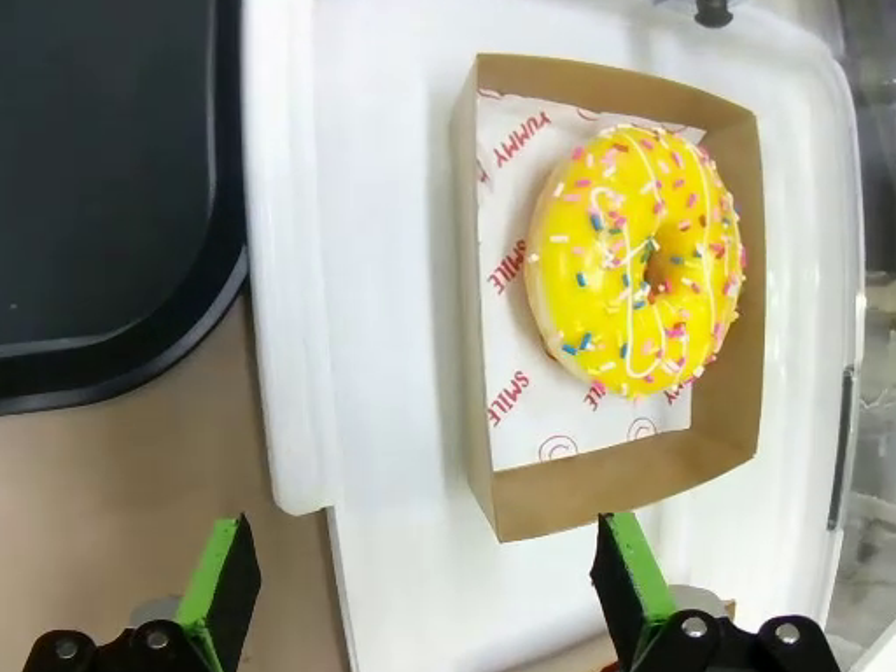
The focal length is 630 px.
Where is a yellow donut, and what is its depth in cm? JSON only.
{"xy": [634, 238], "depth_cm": 18.7}
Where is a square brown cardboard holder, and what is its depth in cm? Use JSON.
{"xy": [538, 499], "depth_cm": 20.3}
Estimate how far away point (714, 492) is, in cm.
27.9
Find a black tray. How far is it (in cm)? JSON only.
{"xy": [74, 202], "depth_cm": 14.8}
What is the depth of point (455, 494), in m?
0.207
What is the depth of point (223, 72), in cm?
16.4
